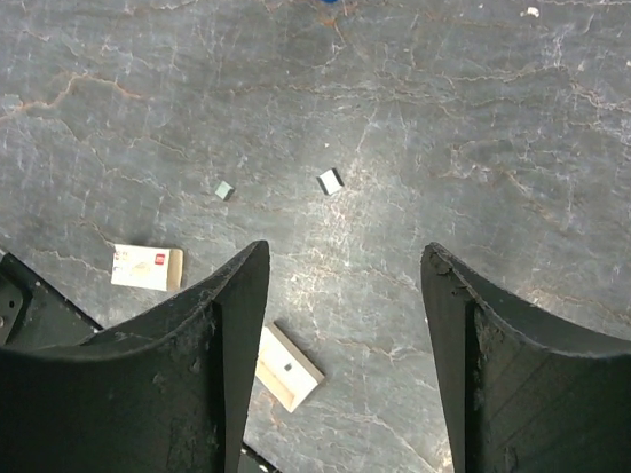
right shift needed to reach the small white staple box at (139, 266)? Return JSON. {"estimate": false}
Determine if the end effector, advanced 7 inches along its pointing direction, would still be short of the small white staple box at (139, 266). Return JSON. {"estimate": false}
